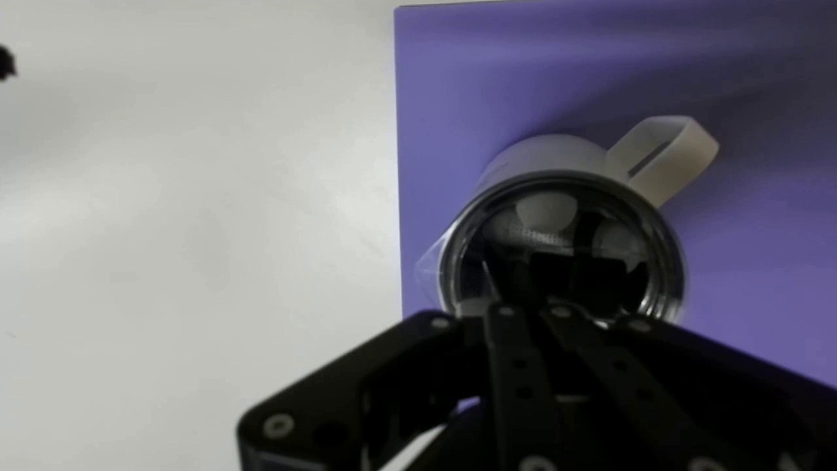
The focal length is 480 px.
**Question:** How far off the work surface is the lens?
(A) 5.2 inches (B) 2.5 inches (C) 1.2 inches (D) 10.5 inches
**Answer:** (D)

